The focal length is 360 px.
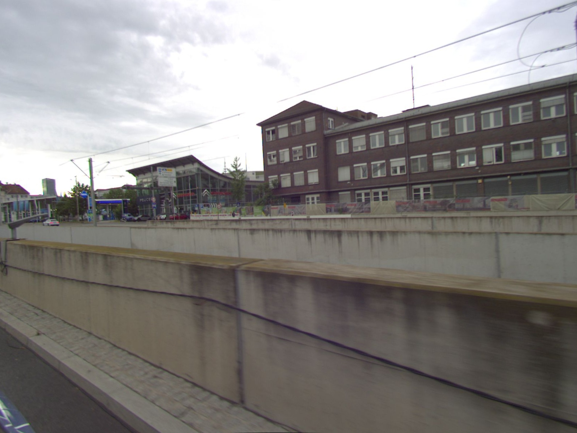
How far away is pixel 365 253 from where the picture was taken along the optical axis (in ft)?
40.2

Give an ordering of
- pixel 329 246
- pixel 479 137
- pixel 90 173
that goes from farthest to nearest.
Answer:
pixel 479 137 → pixel 90 173 → pixel 329 246

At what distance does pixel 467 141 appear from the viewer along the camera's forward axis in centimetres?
4141

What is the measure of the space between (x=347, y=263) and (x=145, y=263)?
46.7 ft

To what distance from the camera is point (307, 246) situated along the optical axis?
13.8 metres

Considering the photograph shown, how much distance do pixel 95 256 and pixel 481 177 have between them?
39080 mm

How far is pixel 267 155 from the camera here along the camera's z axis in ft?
195

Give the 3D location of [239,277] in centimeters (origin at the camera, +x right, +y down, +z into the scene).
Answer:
(-222, 269, 1635)

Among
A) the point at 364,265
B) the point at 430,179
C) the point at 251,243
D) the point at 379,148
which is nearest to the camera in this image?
the point at 364,265

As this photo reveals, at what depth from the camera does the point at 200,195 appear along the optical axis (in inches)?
2803

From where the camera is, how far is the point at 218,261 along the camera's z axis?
17250 millimetres

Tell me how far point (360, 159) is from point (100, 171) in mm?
32339

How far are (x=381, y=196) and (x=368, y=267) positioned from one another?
124 feet

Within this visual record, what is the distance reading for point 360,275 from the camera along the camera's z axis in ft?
40.9

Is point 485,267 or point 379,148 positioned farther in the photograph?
point 379,148

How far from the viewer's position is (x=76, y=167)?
117 feet

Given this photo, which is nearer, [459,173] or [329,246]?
[329,246]

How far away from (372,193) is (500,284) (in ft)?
131

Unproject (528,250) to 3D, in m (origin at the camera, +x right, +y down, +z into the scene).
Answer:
(6.10, 0.85, 9.35)

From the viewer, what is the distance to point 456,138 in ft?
138

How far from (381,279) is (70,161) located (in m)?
34.7

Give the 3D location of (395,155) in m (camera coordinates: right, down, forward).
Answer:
(13.74, -7.64, 46.67)

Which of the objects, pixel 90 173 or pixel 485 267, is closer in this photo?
pixel 485 267
